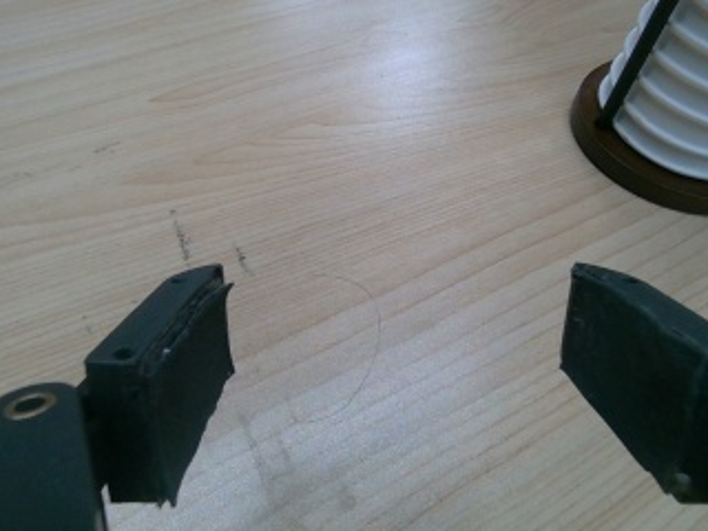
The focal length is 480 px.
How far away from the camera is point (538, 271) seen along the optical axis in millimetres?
199

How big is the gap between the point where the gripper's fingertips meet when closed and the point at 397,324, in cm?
7.2

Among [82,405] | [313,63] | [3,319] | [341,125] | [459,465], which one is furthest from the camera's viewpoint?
[313,63]

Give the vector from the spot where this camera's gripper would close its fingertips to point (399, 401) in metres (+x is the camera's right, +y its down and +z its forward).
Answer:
(0.008, 0.040, 0.053)

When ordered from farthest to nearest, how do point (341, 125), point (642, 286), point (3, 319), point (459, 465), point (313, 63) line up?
point (313, 63)
point (341, 125)
point (3, 319)
point (459, 465)
point (642, 286)

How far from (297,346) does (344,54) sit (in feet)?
0.606

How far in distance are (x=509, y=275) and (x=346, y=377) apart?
3.15 inches

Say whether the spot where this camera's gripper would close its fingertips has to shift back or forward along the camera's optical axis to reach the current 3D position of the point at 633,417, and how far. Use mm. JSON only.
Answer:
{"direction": "back", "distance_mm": 33}

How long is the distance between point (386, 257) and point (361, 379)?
5.4 centimetres

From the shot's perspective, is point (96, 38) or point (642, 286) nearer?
point (642, 286)

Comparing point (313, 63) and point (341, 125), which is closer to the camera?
point (341, 125)

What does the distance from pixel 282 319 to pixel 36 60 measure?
22.2cm

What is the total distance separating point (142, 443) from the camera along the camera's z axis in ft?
0.218

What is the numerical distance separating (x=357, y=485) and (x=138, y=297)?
109 millimetres

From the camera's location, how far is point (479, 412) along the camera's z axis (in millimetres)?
166

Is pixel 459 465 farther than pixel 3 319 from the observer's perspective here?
No

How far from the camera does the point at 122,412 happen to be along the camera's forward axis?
0.214 ft

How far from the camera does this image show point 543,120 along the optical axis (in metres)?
0.252

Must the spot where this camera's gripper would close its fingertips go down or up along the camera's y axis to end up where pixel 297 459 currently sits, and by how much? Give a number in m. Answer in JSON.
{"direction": "down", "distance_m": 0.055}

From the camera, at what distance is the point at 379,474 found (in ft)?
0.504

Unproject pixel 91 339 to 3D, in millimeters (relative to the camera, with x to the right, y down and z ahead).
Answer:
(-97, 28, 176)

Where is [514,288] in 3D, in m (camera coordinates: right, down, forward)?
(0.064, 0.009, 0.194)

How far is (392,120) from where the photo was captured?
24.8cm

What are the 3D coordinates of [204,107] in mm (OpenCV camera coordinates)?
(-78, -83, 250)

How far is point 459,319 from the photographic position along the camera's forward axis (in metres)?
0.186

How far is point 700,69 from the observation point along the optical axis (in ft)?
0.615

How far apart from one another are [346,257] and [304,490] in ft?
0.294
